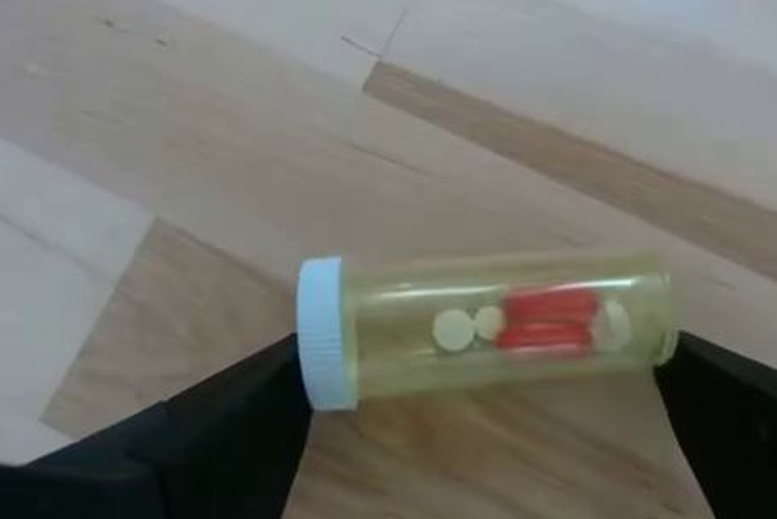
Input: To slide the yellow bottle at <481, 321> horizontally in the image until it touches the ribbed white cap at <328, 378>, which way does the yellow bottle at <481, 321> move, right or left?
Options: left | right
Output: left
Input: From the camera's viewpoint, on which side of the yellow bottle at <481, 321> is the ribbed white cap at <328, 378> not located: right or left?
Options: right | left
Output: right
